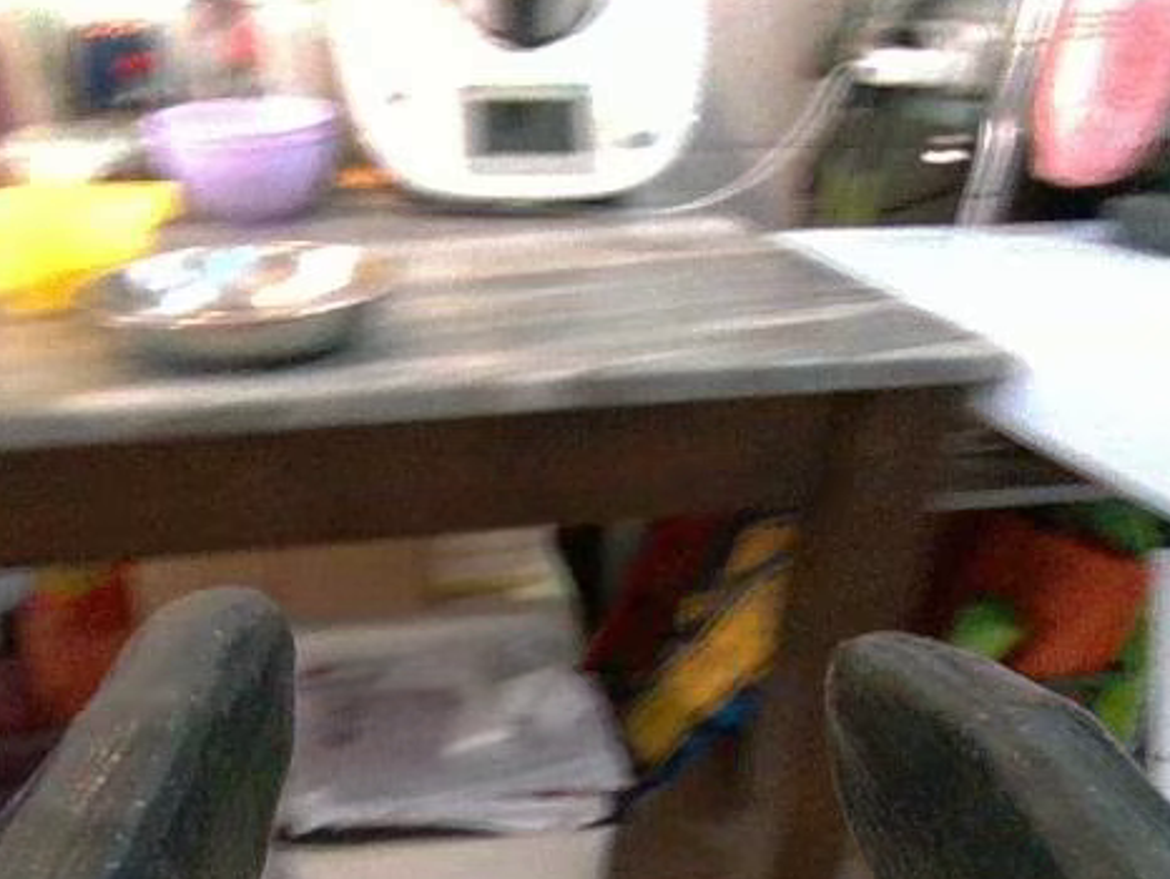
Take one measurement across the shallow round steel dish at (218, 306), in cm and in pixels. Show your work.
Physical span ≈ 15.4 cm
Edge pixels: (92, 314), (383, 296)
Span in pixels = √((383 − 92)² + (314 − 296)²) = 292 px
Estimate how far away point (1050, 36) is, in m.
0.746
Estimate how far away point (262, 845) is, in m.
0.093
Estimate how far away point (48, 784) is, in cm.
6.8
